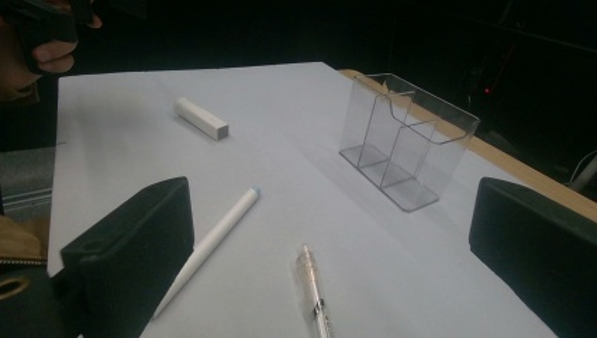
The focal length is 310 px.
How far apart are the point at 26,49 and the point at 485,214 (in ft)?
1.398

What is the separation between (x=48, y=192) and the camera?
3.933 ft

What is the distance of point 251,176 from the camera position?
1.101 ft

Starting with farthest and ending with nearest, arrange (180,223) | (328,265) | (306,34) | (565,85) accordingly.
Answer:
(565,85) → (306,34) → (328,265) → (180,223)

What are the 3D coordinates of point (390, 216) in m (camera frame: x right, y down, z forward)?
(0.095, 0.047, 0.311)

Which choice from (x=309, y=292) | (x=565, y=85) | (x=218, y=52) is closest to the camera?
(x=309, y=292)

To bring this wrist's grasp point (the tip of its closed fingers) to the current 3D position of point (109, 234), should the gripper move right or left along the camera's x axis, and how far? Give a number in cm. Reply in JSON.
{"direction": "left", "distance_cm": 4.6}

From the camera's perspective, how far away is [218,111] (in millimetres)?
448

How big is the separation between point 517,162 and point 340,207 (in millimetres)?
342

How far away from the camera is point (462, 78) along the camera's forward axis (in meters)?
1.599

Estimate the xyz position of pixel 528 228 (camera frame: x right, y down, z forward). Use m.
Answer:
(0.055, 0.014, 0.073)

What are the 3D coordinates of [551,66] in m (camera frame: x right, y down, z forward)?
(1.242, -0.505, 1.486)

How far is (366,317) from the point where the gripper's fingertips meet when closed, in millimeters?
151

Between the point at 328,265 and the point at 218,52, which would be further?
the point at 218,52

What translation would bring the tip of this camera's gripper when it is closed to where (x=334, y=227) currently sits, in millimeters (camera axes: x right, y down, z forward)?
(25, 46, 177)

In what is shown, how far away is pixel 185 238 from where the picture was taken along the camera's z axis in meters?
0.083

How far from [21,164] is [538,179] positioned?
1.774 metres

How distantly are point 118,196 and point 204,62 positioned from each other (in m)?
0.808

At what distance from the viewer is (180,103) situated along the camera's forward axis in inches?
16.08

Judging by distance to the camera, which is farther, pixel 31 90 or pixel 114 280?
pixel 31 90

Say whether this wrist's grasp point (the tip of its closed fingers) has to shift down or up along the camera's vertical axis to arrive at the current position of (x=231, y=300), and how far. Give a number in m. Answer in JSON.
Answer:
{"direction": "down", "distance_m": 0.085}

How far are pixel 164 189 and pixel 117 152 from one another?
31.3 cm

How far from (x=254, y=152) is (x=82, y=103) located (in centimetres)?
25.9

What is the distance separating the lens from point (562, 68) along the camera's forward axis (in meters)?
1.434

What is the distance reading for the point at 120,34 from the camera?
2.682 feet

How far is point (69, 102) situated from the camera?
418mm

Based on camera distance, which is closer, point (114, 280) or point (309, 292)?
point (114, 280)
